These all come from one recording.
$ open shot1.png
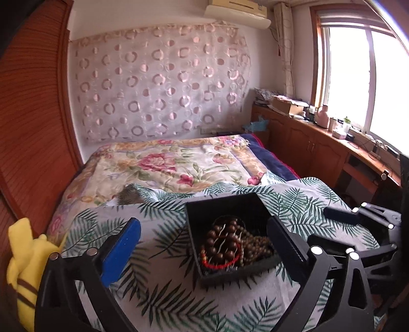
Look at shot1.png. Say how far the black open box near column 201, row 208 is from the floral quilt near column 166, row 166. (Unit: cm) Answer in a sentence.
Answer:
I'd say 78.8 centimetres.
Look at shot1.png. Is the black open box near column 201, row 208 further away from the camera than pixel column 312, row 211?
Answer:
No
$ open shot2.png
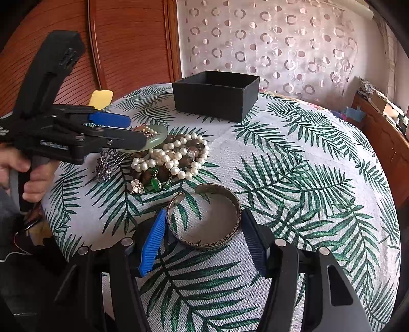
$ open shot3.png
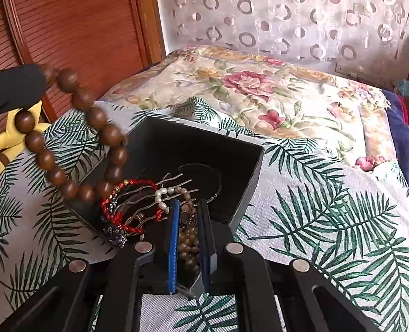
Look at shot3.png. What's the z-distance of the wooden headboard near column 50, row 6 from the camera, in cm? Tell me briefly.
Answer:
51.2 centimetres or so.
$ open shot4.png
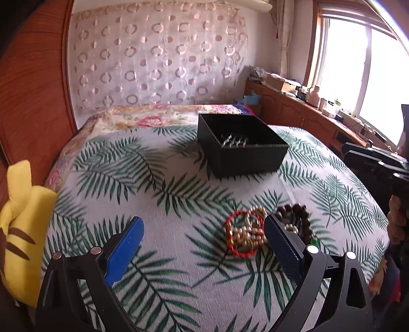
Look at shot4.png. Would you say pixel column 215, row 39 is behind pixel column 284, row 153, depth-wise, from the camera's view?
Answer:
Yes
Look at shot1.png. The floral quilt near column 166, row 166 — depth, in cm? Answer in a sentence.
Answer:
Its depth is about 99.7 centimetres.
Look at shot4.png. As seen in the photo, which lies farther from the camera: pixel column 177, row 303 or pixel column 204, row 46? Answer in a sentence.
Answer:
Pixel column 204, row 46 is deeper.
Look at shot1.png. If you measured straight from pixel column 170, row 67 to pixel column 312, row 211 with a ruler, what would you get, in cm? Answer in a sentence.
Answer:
It's about 194.0 centimetres.
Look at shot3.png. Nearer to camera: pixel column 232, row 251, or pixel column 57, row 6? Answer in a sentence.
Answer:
Pixel column 232, row 251 is closest.
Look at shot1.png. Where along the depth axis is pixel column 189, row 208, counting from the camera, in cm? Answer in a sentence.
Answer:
That's 24.7 centimetres.
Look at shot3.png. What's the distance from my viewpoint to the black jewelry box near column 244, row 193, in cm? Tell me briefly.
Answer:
About 14.7 centimetres from the camera.
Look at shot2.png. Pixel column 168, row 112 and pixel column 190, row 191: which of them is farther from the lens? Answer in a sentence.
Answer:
I'd go with pixel column 168, row 112.
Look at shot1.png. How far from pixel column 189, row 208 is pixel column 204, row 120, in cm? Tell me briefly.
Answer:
About 191.7 centimetres apart.
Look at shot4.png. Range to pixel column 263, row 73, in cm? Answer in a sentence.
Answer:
It's about 171.4 centimetres away.
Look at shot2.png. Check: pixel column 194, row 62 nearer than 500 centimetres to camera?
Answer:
Yes
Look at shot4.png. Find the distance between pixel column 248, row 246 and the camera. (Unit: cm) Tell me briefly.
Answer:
Approximately 15.8 centimetres.
